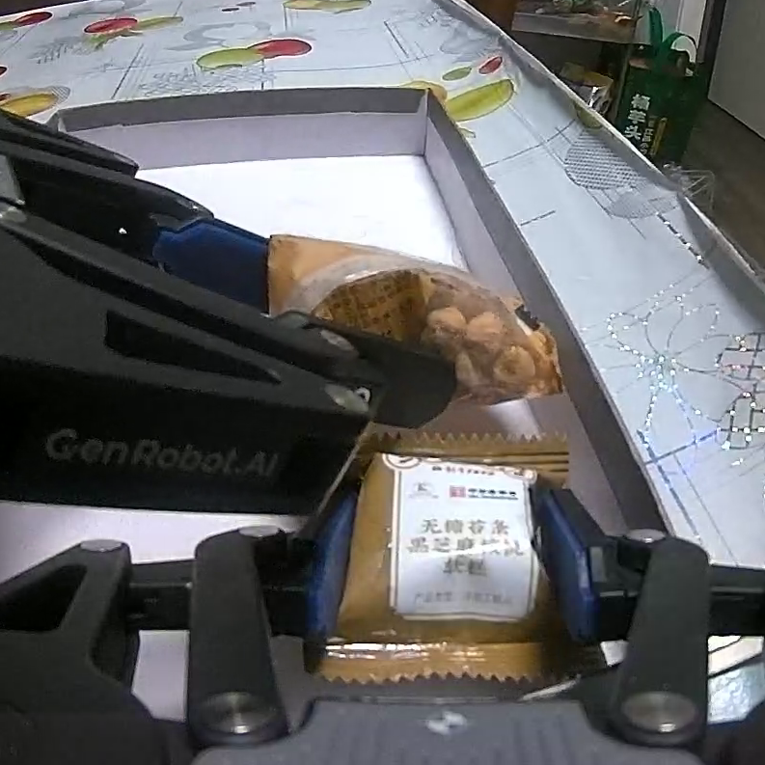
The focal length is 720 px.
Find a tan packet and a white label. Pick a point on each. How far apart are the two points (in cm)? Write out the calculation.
Tan packet: at (518, 638), depth: about 12.4 cm
White label: at (465, 560), depth: about 12.8 cm
Gap across the image: about 1.7 cm
Depth gap = 12.8 - 12.4 = 0.4 cm
Total distance = sqrt(gap across the image^2 + depth gap^2) = sqrt(1.7^2 + 0.4^2) = 1.7 cm
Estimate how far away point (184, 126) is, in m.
0.336
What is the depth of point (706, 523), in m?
0.181
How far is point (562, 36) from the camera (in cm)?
142.4
